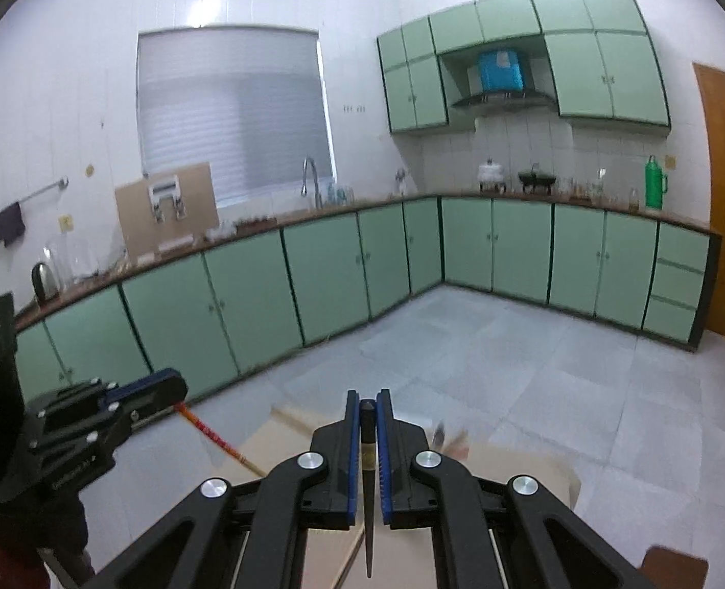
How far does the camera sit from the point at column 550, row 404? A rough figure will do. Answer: 1.1 meters
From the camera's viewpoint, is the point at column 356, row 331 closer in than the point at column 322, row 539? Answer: nope
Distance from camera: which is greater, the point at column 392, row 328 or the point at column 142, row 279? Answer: the point at column 392, row 328
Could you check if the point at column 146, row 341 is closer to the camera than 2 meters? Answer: yep
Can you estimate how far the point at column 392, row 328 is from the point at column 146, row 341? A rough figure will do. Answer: 1.5 meters
